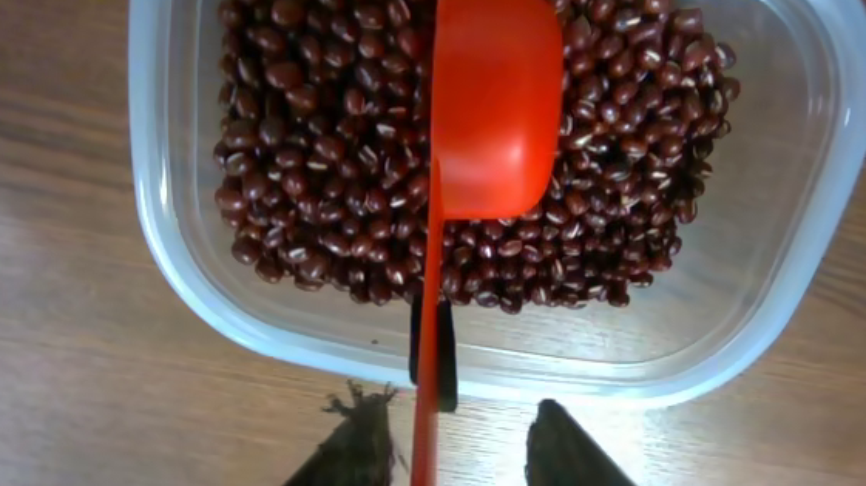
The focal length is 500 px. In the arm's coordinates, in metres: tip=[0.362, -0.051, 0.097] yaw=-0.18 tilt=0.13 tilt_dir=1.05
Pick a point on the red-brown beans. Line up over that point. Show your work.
Red-brown beans: pixel (318, 145)
Going straight down, the gripper lands at: (459, 300)
Offset right in the picture ≈ -0.035 m
Offset up in the picture ≈ 0.047 m
Picture right, in the arm's axes = (cos(yaw), sin(yaw)) = (cos(-0.18), sin(-0.18)) = (0.984, -0.179)
Picture up, in the arm's axes = (-sin(yaw), cos(yaw)) = (0.179, 0.984)
Move = offset right × picture right + offset up × picture up = -0.035 × (0.984, -0.179) + 0.047 × (0.179, 0.984) = (-0.026, 0.053) m
Target = tip + move = (0.362, -0.051) + (-0.026, 0.053) = (0.336, 0.002) m
Length of the move = √((-0.026)² + 0.053²) = 0.059 m
Already lined up (within 0.02 m)? 0.059 ≥ 0.02, so no
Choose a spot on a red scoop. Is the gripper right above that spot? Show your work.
Red scoop: pixel (494, 101)
Going straight down, the gripper lands at: (459, 300)
Offset right in the picture ≈ 0.007 m
Offset up in the picture ≈ 0.057 m
Picture right, in the arm's axes = (cos(yaw), sin(yaw)) = (cos(-0.18), sin(-0.18)) = (0.984, -0.179)
Picture up, in the arm's axes = (-sin(yaw), cos(yaw)) = (0.179, 0.984)
Move = offset right × picture right + offset up × picture up = 0.007 × (0.984, -0.179) + 0.057 × (0.179, 0.984) = (0.017, 0.055) m
Target = tip + move = (0.362, -0.051) + (0.017, 0.055) = (0.379, 0.004) m
Length of the move = √(0.017² + 0.055²) = 0.058 m
Lined up (within 0.02 m)? 0.058 ≥ 0.02, so no
